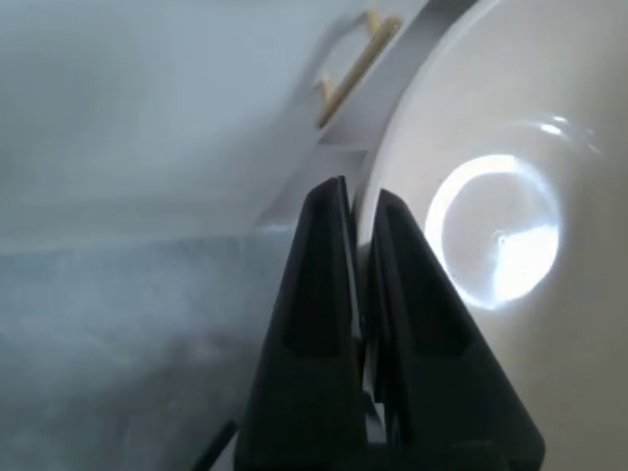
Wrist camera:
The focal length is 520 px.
1. Which is nearer to the camera, would you say: point [211, 86] or point [264, 21]?
(1) point [264, 21] (2) point [211, 86]
1
2. In terms of distance from the camera, does point [119, 89] exceed point [195, 135]?
(1) No (2) Yes
1
3. Looking at this photo, is point [146, 122] farther from the camera than point [258, 144]?
(1) No (2) Yes
1
4. Depth to point [185, 90], please.
(1) 21.4 cm (2) 74.8 cm (3) 139.8 cm (4) 40.0 cm
4
5. How far do you reckon point [146, 122] is from point [185, 90]?
(1) 5.9 cm (2) 3.0 cm
1
6. Any idea how far point [211, 86] is from point [264, 21]?
(1) 24.9 cm (2) 14.7 cm (3) 8.6 cm (4) 5.1 cm
3
